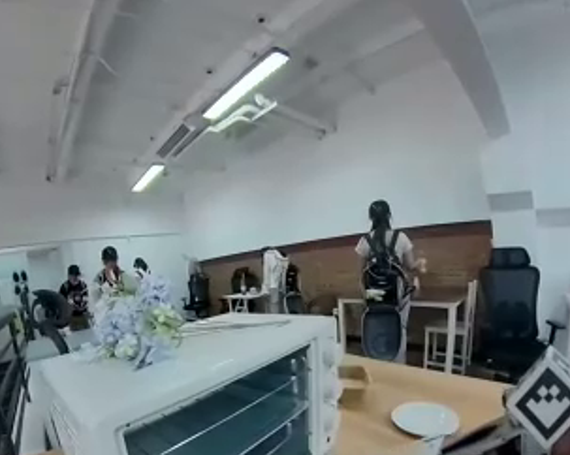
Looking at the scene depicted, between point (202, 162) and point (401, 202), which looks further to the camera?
point (202, 162)

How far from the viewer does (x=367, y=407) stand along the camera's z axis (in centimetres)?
64.9

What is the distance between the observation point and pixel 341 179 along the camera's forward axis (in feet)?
13.60

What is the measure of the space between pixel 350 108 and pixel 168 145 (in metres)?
2.47

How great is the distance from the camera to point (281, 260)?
4143 mm

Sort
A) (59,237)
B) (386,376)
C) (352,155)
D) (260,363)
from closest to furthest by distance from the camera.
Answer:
(260,363) → (386,376) → (352,155) → (59,237)

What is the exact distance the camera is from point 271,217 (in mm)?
4983

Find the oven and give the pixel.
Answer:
(190,408)

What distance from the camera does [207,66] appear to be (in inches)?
132.85

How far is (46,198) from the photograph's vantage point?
4719 millimetres

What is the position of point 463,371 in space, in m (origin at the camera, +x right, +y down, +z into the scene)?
(1.994, 1.364, 2.686)

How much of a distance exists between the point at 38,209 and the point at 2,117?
7.871 feet

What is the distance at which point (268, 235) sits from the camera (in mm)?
5040

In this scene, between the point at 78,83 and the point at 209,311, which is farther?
the point at 209,311

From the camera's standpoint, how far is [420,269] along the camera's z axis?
3.30m

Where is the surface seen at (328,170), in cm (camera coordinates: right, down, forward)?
(61.4, -81.4, 427.7)

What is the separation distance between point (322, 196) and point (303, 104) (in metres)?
1.30

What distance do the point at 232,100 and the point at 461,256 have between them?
298.0 centimetres
